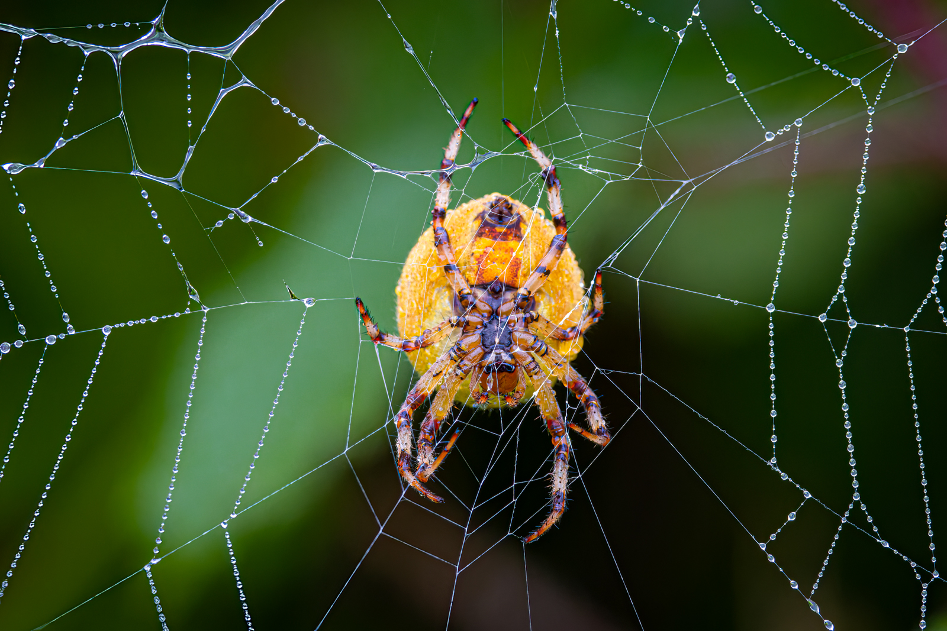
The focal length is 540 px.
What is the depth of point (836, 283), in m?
0.048
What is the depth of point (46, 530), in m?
0.040
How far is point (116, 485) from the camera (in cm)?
4.2
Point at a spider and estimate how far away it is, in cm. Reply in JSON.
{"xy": [492, 322], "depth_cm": 4.3}
